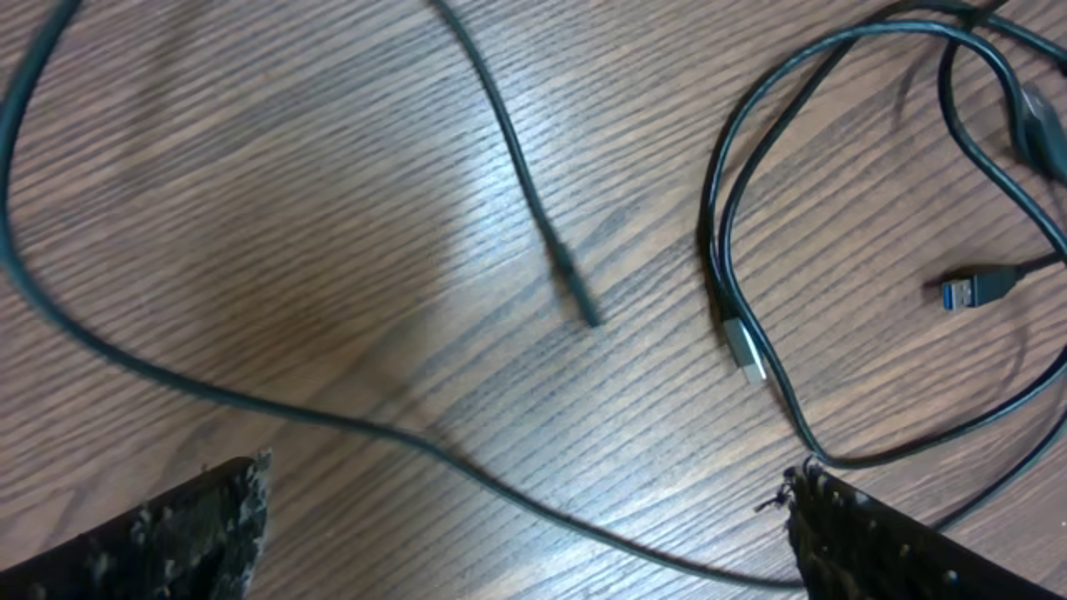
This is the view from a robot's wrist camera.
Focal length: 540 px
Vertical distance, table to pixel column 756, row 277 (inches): 0.0
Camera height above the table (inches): 8.5
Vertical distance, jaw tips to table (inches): 5.0
